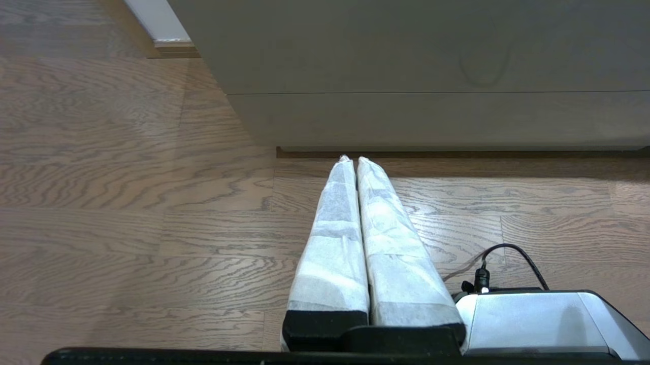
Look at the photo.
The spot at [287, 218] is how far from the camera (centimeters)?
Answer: 88.3 centimeters
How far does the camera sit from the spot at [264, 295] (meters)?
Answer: 0.826 meters
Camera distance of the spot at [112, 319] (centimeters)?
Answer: 83.6 centimeters
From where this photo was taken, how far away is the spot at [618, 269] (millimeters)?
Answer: 809 millimeters
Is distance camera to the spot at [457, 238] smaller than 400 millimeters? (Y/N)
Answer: N
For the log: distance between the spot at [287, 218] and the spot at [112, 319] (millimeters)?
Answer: 509 millimeters
